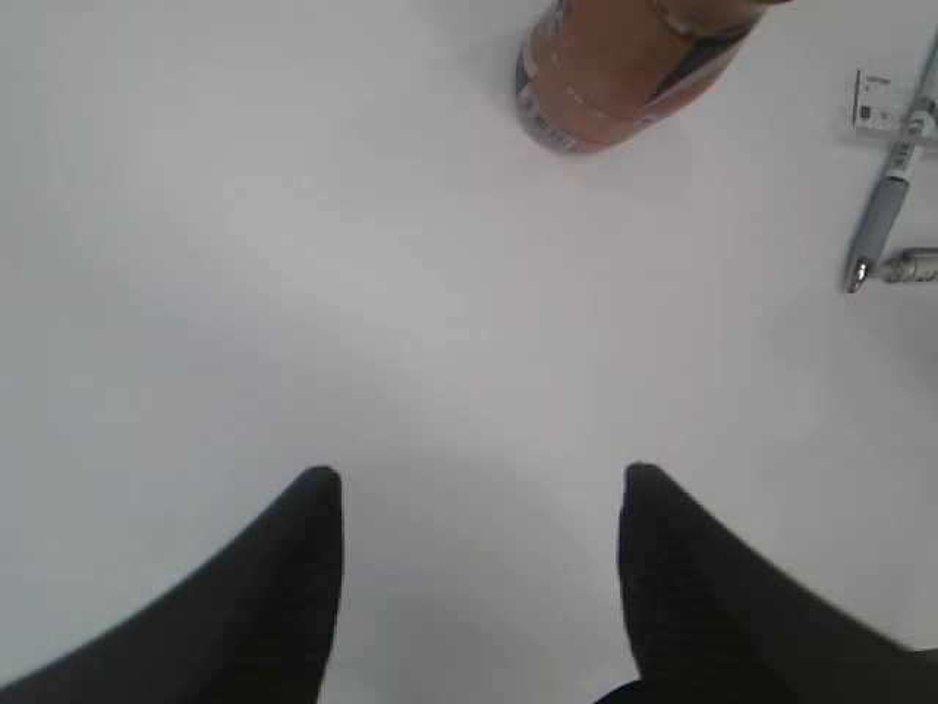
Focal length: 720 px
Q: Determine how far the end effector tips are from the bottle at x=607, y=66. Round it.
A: 15cm.
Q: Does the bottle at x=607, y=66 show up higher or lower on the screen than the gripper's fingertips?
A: Higher.
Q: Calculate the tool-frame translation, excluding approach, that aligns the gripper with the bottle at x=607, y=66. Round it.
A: 4cm to the right; 7cm up.
